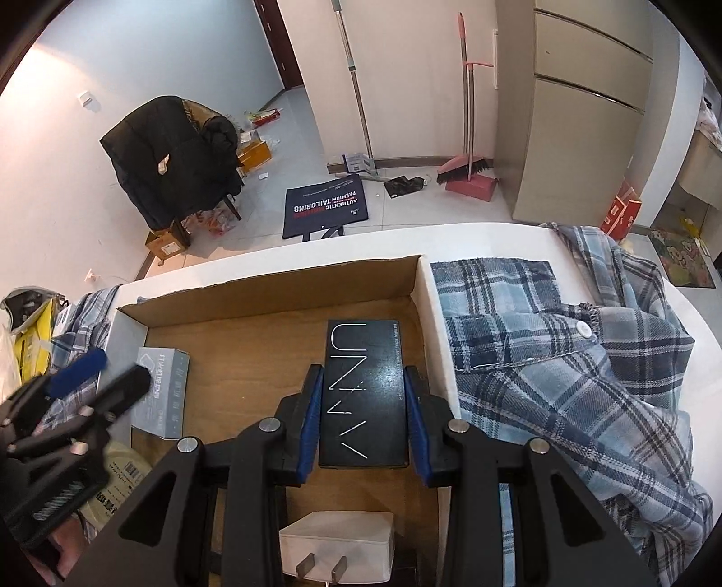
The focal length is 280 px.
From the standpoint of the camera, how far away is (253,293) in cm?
15.6

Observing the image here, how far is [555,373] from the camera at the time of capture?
0.116 meters

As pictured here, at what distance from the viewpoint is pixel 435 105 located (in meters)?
1.061

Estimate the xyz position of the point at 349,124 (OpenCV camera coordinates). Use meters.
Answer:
(-0.055, -0.918, 1.233)

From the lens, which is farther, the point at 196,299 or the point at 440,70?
the point at 440,70

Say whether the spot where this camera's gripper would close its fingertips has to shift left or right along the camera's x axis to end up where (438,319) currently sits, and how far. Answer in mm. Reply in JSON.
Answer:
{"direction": "right", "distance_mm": 32}

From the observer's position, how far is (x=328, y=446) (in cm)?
9.8

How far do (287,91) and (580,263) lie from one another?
13.970 feet

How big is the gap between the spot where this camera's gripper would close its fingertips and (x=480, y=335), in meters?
0.071

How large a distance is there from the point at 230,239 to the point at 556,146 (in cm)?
161.9

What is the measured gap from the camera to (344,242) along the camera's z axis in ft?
0.693

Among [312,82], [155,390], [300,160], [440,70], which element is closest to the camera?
[155,390]

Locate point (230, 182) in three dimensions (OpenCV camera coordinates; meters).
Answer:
(-0.653, -0.601, 1.202)

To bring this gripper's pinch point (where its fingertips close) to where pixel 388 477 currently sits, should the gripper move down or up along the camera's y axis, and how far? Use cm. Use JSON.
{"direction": "down", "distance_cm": 5.3}

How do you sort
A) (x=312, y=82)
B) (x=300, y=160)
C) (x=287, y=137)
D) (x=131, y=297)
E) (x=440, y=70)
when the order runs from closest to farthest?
(x=131, y=297) < (x=440, y=70) < (x=312, y=82) < (x=300, y=160) < (x=287, y=137)

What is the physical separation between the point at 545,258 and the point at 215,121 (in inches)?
50.62

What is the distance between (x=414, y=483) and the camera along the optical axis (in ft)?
0.385

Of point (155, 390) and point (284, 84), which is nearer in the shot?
point (155, 390)

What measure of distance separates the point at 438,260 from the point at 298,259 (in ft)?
0.344

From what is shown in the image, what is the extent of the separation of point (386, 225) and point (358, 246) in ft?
3.486

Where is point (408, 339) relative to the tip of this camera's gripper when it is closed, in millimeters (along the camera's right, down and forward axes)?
(26, -15, 25)

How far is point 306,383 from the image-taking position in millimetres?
102

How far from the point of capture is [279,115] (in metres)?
2.401

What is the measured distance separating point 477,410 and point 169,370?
7.57 inches

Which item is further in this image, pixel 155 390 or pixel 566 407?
pixel 155 390

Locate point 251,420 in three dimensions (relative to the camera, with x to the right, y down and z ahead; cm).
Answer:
(-6.5, 7.1, 14.6)

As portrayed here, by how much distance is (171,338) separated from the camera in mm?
183
